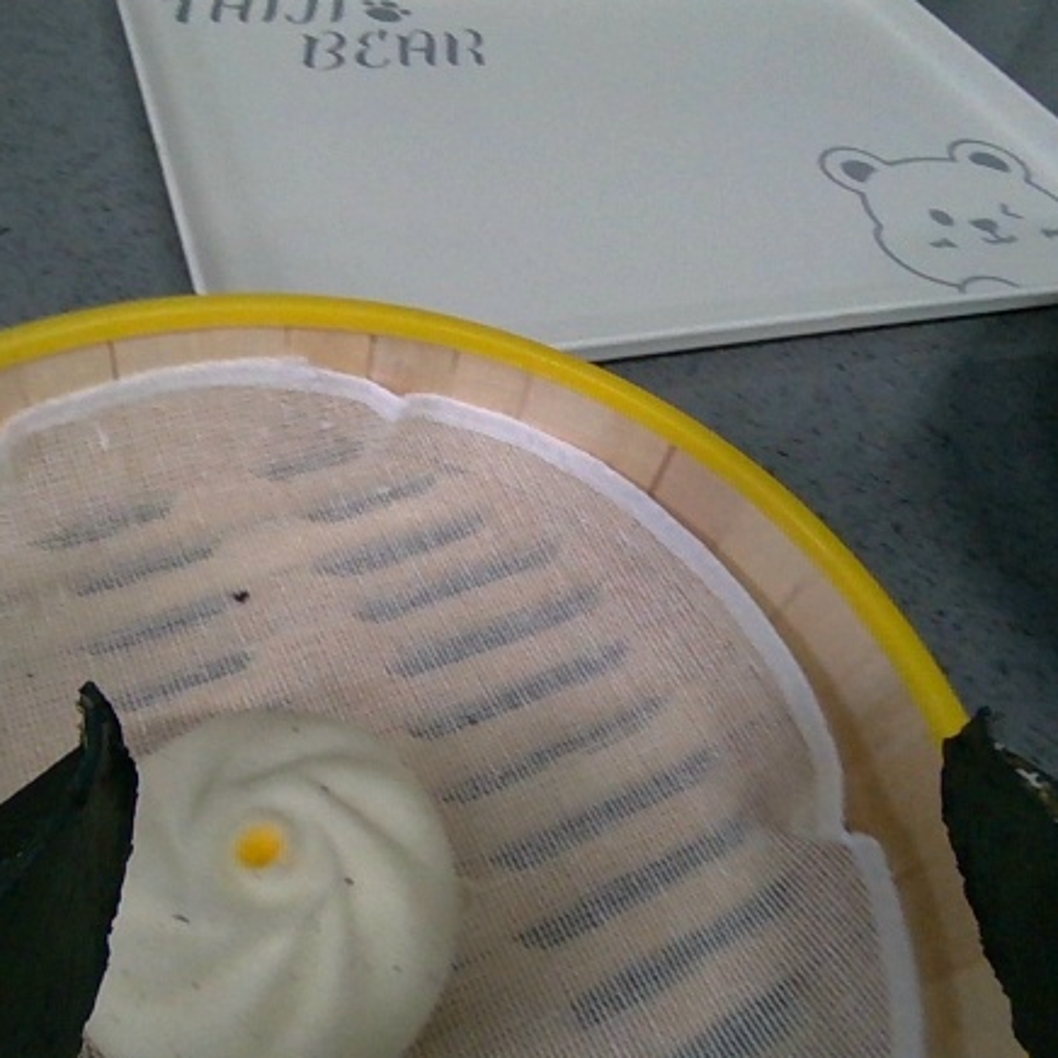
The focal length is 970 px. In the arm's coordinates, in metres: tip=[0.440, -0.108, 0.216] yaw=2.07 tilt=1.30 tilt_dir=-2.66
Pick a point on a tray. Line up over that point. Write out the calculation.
Tray: pixel (343, 100)
Where the gripper would land: (456, 1011)
Error right in the picture ≈ -0.044 m
Error up in the picture ≈ 0.321 m
Picture right, in the arm's axes = (cos(yaw), sin(yaw)) = (cos(2.07), sin(2.07)) = (-0.479, 0.878)
Picture up, in the arm's axes = (-sin(yaw), cos(yaw)) = (-0.878, -0.479)
Move = error right × picture right + error up × picture up = -0.044 × (-0.479, 0.878) + 0.321 × (-0.878, -0.479) = (-0.261, -0.192) m
New position = tip + move = (0.440, -0.108) + (-0.261, -0.192) = (0.179, -0.300) m
Distance to move = √((-0.261)² + (-0.192)²) = 0.324 m
Lined up to begin with (within 0.02 m)? 0.324 ≥ 0.02, so no
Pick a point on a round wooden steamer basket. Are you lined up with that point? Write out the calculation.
Round wooden steamer basket: pixel (889, 704)
Where the gripper would land: (456, 1011)
Error right in the picture ≈ 0.072 m
Error up in the picture ≈ 0.043 m
Picture right, in the arm's axes = (cos(yaw), sin(yaw)) = (cos(2.07), sin(2.07)) = (-0.479, 0.878)
Picture up, in the arm's axes = (-sin(yaw), cos(yaw)) = (-0.878, -0.479)
Move = error right × picture right + error up × picture up = 0.072 × (-0.479, 0.878) + 0.043 × (-0.878, -0.479) = (-0.072, 0.043) m
New position = tip + move = (0.440, -0.108) + (-0.072, 0.043) = (0.368, -0.065) m
Distance to move = √((-0.072)² + 0.043²) = 0.084 m
Lined up (within 0.02 m)? 0.084 ≥ 0.02, so no
